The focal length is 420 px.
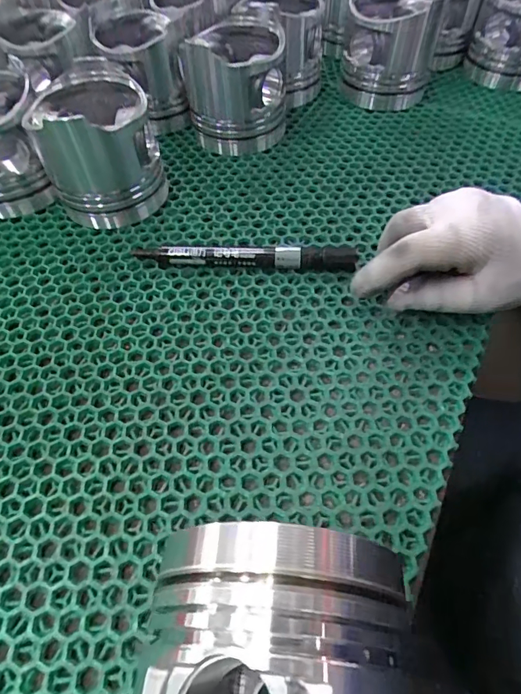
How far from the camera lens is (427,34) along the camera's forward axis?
0.41 m

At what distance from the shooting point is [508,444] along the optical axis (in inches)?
15.56

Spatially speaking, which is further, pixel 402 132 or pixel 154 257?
pixel 402 132

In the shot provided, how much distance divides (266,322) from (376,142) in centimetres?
23.8

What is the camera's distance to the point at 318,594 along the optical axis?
0.12 metres

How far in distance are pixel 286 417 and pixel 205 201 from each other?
207 mm

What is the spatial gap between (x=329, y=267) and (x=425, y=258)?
0.249 feet

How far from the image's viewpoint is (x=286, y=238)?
1.082 feet

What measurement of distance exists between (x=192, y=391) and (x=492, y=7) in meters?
0.50

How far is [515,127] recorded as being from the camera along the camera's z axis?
411mm

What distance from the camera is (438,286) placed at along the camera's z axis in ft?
0.87

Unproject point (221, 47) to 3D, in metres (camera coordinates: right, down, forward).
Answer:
(-0.034, -0.267, 0.375)

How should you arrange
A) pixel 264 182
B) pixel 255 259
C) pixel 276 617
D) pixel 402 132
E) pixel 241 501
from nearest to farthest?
1. pixel 276 617
2. pixel 241 501
3. pixel 255 259
4. pixel 264 182
5. pixel 402 132

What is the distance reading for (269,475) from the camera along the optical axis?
23.2 centimetres

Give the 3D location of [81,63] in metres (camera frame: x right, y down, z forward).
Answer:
(-0.132, -0.209, 0.312)

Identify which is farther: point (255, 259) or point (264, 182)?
point (264, 182)

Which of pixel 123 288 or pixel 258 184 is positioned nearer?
pixel 123 288

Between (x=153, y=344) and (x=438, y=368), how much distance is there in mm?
183

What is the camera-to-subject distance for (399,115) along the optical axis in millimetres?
430

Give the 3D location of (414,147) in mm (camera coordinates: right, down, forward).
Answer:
(145, -188, 398)

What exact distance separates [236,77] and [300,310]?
20.4 centimetres

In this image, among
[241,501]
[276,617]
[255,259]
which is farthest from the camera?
[255,259]

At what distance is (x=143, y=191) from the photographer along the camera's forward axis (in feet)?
1.15
